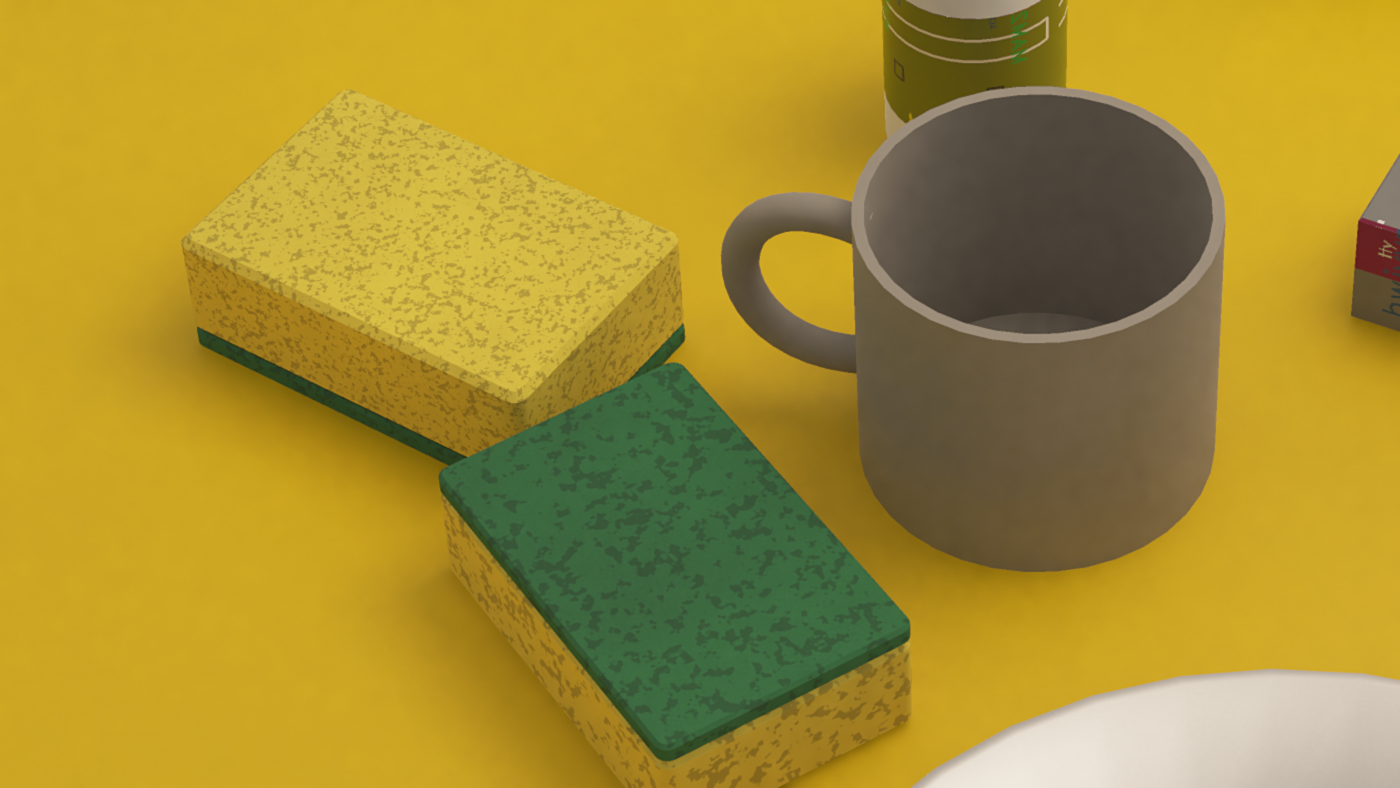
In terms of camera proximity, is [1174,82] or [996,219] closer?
[996,219]

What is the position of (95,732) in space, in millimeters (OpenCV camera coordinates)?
(-147, 83, 1110)

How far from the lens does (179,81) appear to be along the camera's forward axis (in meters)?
1.276

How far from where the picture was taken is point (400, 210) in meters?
1.178

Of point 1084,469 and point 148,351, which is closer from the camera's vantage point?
point 1084,469

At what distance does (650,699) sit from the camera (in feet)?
3.484

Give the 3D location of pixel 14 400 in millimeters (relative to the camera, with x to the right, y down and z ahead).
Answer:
(-179, 2, 1191)

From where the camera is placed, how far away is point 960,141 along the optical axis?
1.141 m

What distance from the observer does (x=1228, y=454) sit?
1.156 metres

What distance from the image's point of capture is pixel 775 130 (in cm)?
125.0

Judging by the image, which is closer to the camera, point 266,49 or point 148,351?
point 148,351

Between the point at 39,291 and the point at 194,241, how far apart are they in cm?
6.6

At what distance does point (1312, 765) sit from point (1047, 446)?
0.101 meters

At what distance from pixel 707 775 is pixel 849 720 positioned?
4.0cm

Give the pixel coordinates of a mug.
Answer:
(1023, 259)

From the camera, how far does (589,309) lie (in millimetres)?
1149

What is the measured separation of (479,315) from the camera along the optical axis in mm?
1149

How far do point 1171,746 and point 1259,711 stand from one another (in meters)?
0.023
